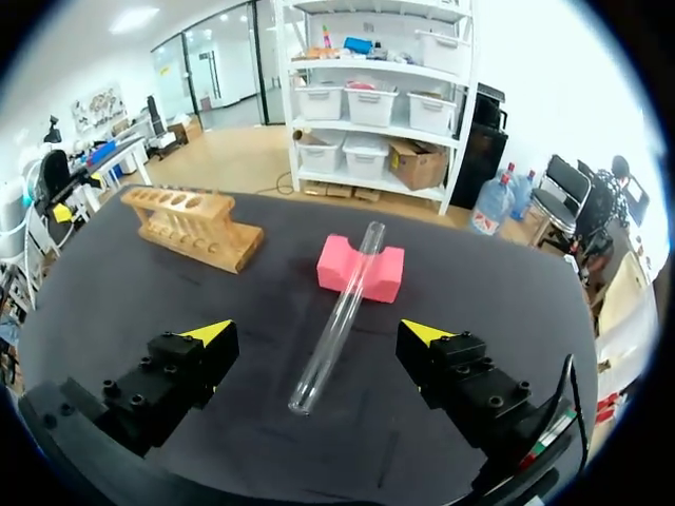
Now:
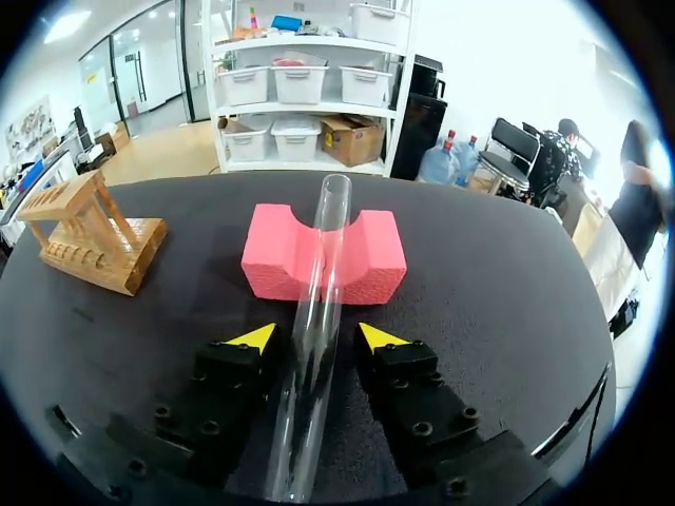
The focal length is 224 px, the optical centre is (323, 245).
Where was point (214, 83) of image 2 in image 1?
[290, 96]
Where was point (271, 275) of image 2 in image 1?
[331, 275]
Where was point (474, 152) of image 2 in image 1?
[530, 187]
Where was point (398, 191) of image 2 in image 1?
[428, 233]
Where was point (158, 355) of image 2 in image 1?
[251, 310]
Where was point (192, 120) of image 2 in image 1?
[266, 123]
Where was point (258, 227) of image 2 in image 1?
[328, 247]
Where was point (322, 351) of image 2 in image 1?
[348, 316]
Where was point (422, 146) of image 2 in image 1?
[482, 176]
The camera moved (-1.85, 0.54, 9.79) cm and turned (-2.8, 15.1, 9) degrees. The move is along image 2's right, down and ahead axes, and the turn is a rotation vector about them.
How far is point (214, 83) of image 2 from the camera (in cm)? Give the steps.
Match in image 1: (290, 96)
Lens distortion: too large to triangulate
Depth ~ 93.7 cm
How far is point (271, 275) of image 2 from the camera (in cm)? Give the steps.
Match in image 1: (331, 275)
Lens distortion: small
With the camera's turn undone = (331, 275) rotated by (2.8, -15.1, -9) degrees = (275, 268)
Shift in y = 268 - 275 = -7 px, too small to triangulate
Depth ~ 10.8 cm
